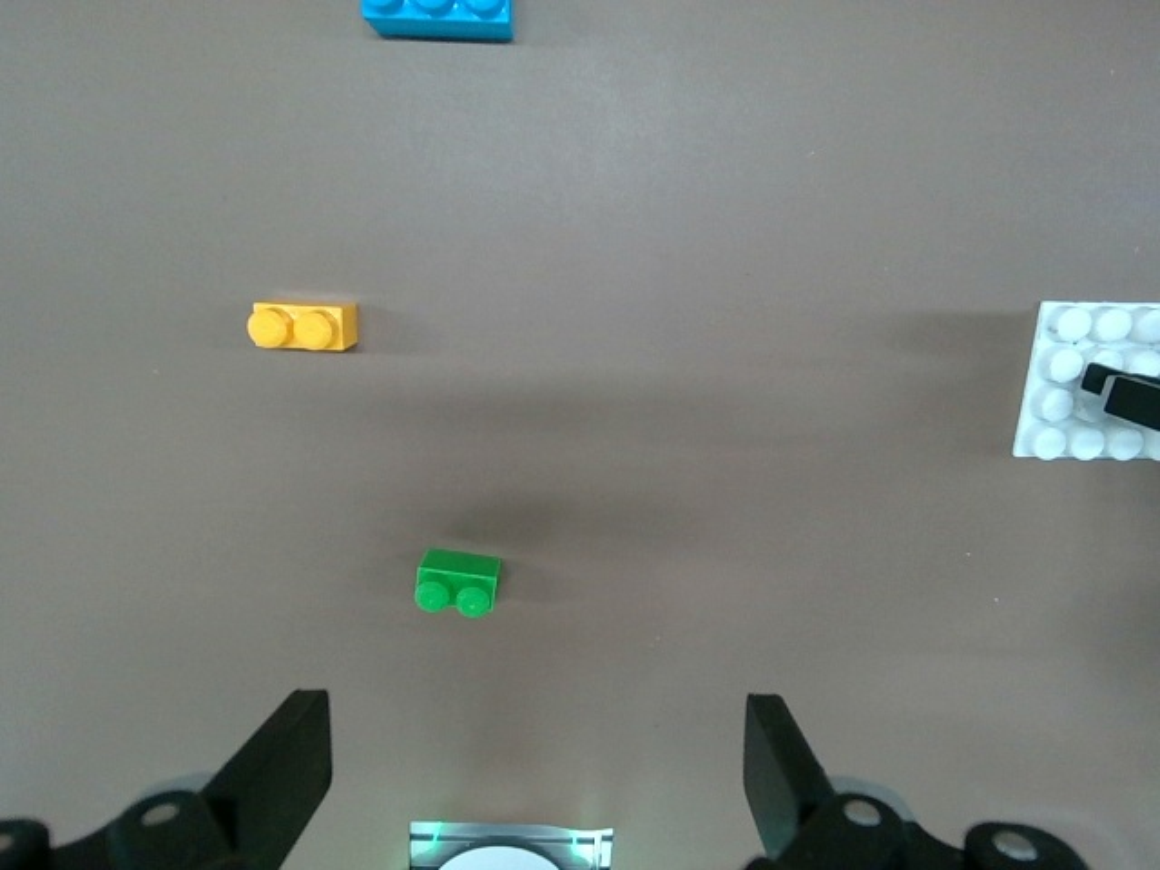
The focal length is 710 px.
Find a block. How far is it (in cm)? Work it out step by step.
Position in the image: (280, 325)
Opposite edges: (247, 324), (356, 327)
Apparent size = sqrt((356 - 247)^2 + (327 - 324)^2) = 109 px
Physical size ≈ 7.2 cm
Depth = focal length * physical size / apparent size = 710 * 7.2 / 109 = 46.9 cm
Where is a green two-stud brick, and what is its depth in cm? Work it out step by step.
Position in the image: (454, 579)
Opposite edges: (418, 578), (495, 589)
Apparent size = sqrt((495 - 418)^2 + (589 - 578)^2) = 78 px
Physical size ≈ 6.1 cm
Depth = focal length * physical size / apparent size = 710 * 6.1 / 78 = 55.5 cm
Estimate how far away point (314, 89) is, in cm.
48.7
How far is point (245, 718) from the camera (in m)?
0.63
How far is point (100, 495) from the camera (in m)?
0.56
